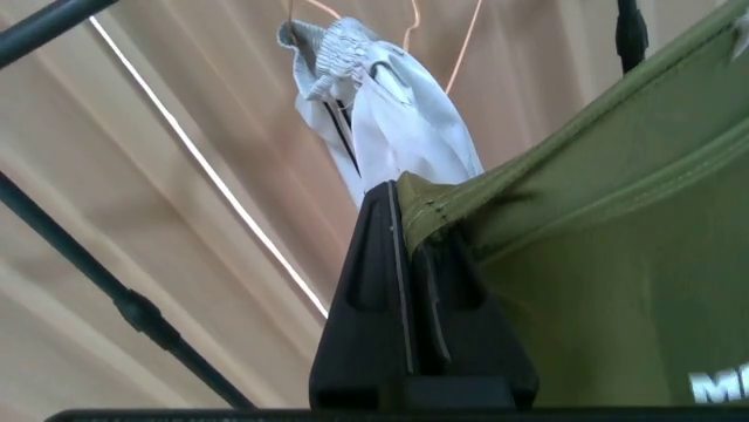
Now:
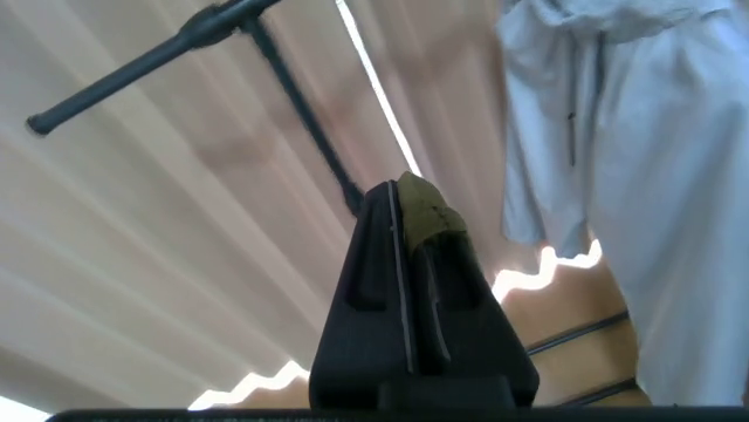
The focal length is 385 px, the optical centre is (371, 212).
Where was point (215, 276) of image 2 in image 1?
[67, 404]
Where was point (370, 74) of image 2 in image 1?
[198, 162]
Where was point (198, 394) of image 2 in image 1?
out of view
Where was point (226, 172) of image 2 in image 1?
[56, 281]
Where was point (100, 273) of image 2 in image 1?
out of view
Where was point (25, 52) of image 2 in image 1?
out of view
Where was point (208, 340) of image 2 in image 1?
out of view
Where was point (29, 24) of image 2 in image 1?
out of view
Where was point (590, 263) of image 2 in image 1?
hidden
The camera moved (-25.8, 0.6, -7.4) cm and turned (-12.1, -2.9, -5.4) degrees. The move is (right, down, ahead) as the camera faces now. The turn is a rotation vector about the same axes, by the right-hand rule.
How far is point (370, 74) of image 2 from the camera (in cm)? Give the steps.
In image 1: (198, 162)
Lens distortion: small
With the camera's turn undone = (198, 162) rotated by (12.1, 2.9, 5.4) degrees = (222, 62)
Shift in x = 222 - 370 = -148 px
Pixels from centre = 222 - 371 = -149 px
Depth = (focal length · move right - pixels from centre · move ahead) / shift = (385 · (-25.8) - (-149) · (-7.4)) / (-148) = (-9933 - 1102.6) / (-148) = -11035.6 / (-148) = 74.6 cm
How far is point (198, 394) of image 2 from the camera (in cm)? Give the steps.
In image 1: out of view, so can't triangulate
Depth by eye ≈ 145.4 cm
